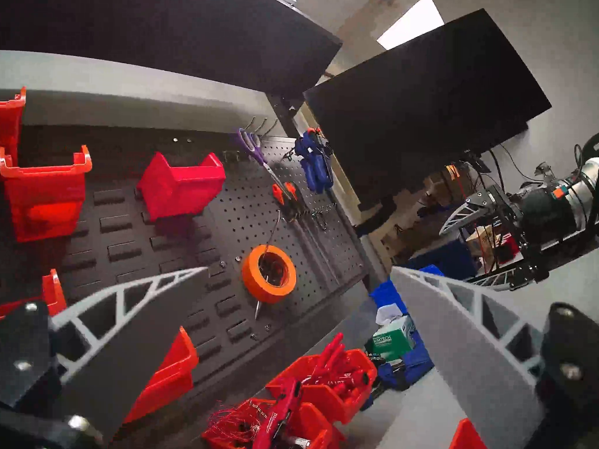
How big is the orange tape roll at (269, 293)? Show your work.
Actual size ≈ 11.3 cm
Edges: (251, 251), (285, 295)
Size in pixels = √((285 − 251)² + (295 − 251)²) = 56 px
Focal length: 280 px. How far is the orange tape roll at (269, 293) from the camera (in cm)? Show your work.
Distance = focal length × actual size / size in pixels = 280 × 11.3 / 56 = 56.5 cm
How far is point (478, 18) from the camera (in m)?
0.719
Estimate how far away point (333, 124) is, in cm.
75.0
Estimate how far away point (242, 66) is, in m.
0.789
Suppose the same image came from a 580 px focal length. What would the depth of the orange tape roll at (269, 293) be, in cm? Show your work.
Distance = focal length × actual size / size in pixels = 580 × 11.3 / 56 = 117.0 cm
